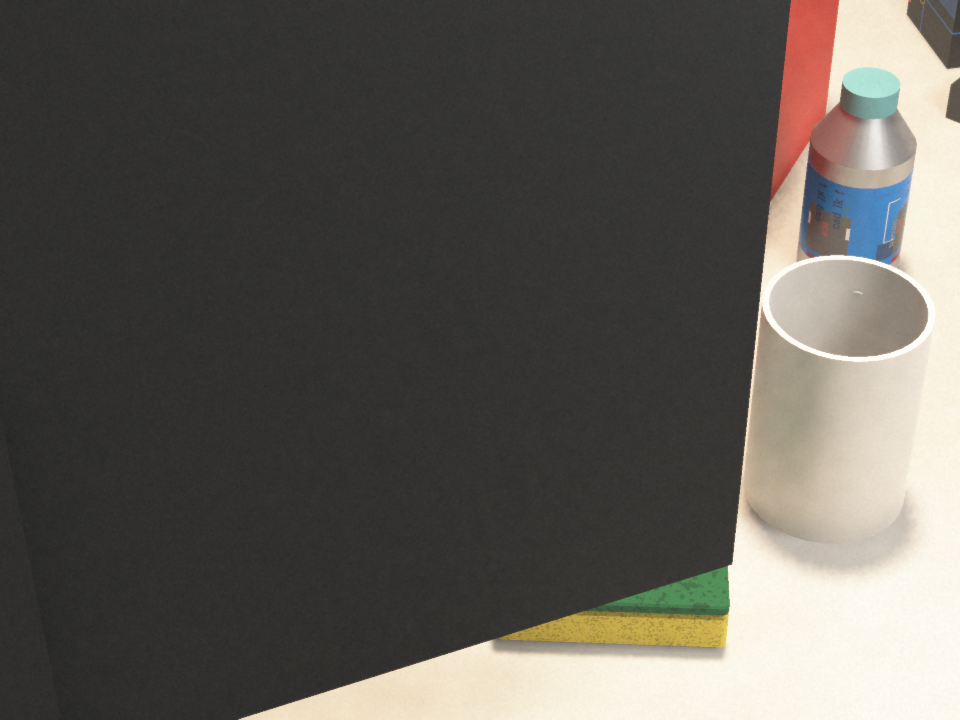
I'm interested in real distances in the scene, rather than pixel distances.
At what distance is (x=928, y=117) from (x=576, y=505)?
0.57 metres

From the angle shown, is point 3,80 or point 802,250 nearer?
point 3,80

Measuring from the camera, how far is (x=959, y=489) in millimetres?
1019

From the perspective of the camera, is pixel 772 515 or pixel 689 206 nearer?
pixel 689 206

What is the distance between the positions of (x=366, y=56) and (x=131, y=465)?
0.16m

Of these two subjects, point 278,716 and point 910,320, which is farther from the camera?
point 910,320

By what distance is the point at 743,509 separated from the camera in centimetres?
100.9

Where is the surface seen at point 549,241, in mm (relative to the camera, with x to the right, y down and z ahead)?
(24, -41, 715)

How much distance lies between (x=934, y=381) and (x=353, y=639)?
1.355 feet

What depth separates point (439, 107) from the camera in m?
0.66

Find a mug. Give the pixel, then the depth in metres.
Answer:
(836, 405), 0.936 metres

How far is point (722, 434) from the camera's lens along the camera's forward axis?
2.661 ft

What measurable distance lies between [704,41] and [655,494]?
20.3 centimetres

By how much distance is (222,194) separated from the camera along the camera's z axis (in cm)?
65.0

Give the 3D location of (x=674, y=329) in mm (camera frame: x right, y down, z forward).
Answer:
(71, -11, 765)

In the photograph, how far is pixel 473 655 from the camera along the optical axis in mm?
937

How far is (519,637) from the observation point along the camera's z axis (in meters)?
0.94

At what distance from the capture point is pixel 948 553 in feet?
3.23
